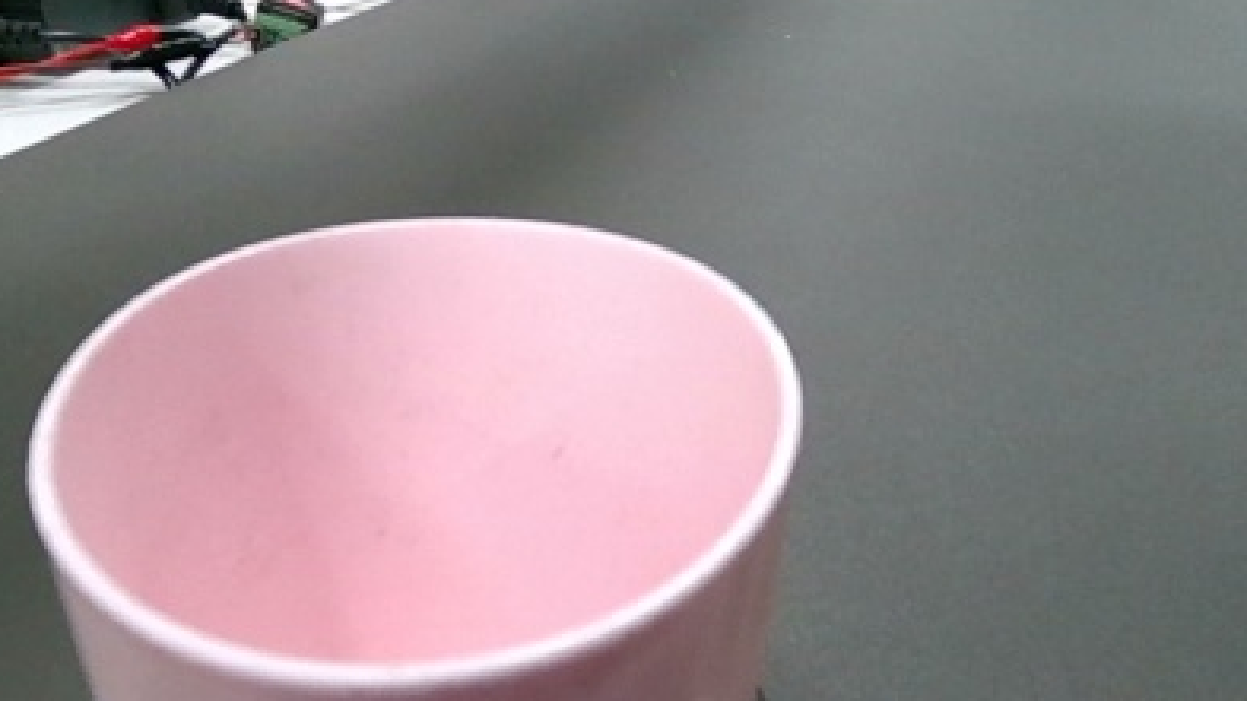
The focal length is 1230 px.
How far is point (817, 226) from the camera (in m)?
0.39
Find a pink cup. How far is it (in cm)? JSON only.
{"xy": [404, 496], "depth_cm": 15.1}
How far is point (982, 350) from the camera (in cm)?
30.6
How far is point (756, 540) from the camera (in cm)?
9.8
